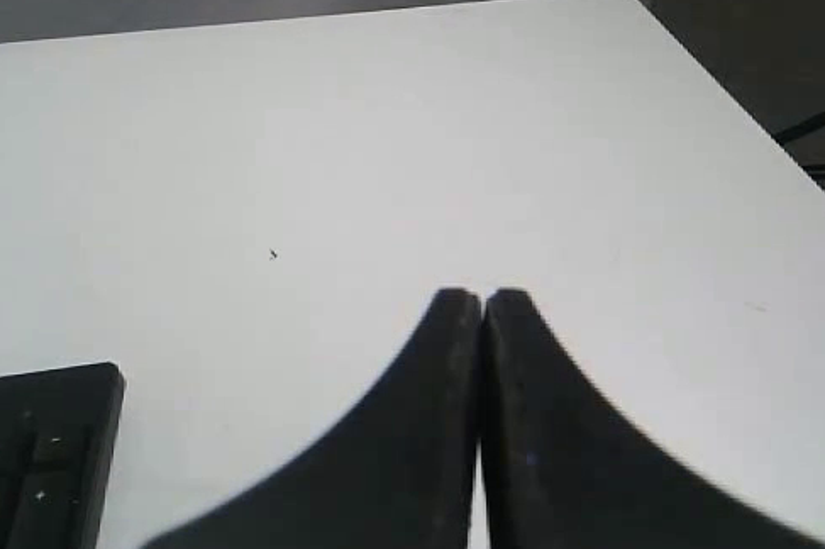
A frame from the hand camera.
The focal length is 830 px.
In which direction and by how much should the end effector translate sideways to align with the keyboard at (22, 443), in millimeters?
161 mm to the left.
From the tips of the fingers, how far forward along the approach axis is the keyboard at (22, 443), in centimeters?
14.9 cm.
